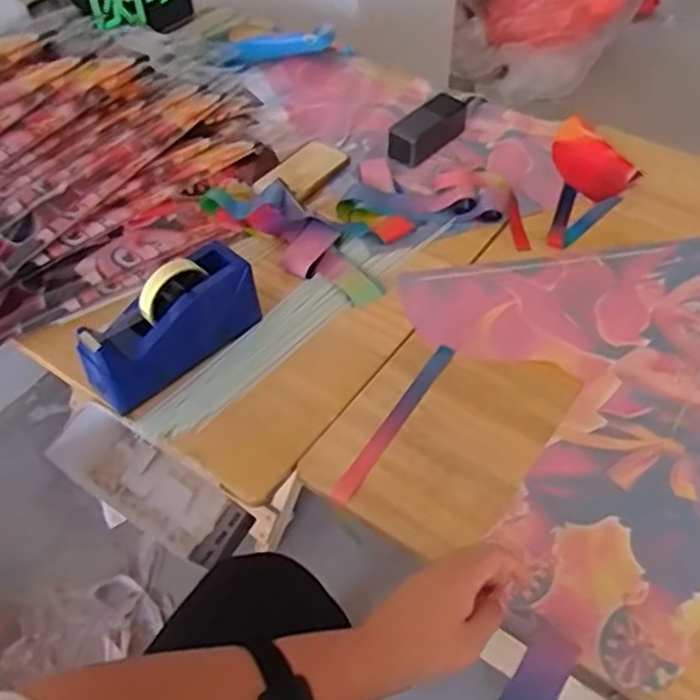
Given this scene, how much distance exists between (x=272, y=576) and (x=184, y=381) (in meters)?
0.247

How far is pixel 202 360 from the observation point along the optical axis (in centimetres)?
82.6

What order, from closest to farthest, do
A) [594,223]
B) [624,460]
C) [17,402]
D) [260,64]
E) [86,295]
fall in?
[624,460] → [86,295] → [594,223] → [260,64] → [17,402]

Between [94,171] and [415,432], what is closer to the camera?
[415,432]

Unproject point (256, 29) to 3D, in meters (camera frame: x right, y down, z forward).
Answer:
(-0.166, -0.572, 1.273)

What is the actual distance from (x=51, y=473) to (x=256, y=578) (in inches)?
29.57

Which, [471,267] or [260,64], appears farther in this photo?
[260,64]

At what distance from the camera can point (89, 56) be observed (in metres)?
0.978

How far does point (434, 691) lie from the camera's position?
1.040 meters

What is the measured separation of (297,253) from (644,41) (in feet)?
5.562

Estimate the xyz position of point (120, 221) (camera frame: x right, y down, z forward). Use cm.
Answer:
(-29.7, -16.6, 92.3)

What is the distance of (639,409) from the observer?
2.513 ft

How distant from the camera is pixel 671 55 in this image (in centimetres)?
207.3

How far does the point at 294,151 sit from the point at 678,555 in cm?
75.7

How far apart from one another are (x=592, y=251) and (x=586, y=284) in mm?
61

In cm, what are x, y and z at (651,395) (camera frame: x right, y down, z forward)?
(32.8, 4.9, 77.6)

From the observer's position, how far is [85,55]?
0.983 meters

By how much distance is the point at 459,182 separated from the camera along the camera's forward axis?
1.003m

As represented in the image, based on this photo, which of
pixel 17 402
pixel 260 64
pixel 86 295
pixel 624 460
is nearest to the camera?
pixel 624 460

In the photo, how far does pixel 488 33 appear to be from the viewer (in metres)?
2.044

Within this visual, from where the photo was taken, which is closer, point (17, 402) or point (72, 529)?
point (72, 529)

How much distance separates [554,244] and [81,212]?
2.001ft

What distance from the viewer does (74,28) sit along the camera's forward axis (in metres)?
1.036
